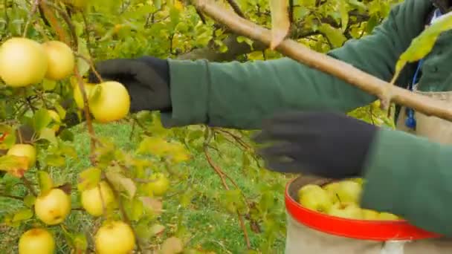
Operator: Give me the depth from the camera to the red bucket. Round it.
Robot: 1.6 m, roughly.
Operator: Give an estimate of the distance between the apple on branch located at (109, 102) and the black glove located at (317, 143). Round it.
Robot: It comes to 0.3 m.
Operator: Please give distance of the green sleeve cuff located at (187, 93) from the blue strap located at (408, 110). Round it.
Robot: About 0.5 m, straight-line.
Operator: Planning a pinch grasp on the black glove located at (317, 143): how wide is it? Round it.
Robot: Close to 0.1 m.
